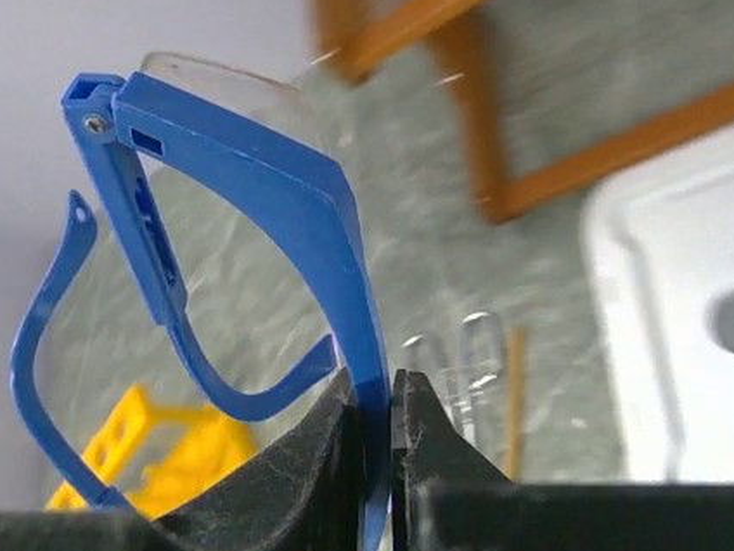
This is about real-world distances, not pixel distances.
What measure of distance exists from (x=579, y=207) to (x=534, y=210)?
33mm

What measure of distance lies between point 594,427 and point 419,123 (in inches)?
10.52

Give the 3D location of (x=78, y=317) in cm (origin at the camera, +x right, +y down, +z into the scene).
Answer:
(-33.0, 4.9, 88.2)

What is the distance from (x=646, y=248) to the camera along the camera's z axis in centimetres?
40.8

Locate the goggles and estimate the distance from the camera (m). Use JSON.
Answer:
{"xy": [244, 187], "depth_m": 0.107}

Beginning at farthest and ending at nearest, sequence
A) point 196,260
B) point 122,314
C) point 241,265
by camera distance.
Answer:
point 122,314 → point 196,260 → point 241,265

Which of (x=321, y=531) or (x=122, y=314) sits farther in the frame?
(x=122, y=314)

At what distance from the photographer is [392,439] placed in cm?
10.8

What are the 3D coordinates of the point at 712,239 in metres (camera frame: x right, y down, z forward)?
(0.181, -0.019, 0.383)

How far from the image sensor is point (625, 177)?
16.79 inches

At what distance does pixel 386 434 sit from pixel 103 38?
0.602 metres

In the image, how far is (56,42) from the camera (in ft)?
2.089

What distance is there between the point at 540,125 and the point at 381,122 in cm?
15.1

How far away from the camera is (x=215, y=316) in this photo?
69.9 centimetres

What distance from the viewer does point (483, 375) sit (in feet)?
1.579

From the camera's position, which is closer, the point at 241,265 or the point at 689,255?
the point at 689,255

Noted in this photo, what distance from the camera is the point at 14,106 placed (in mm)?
718

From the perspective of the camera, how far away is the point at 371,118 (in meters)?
0.611
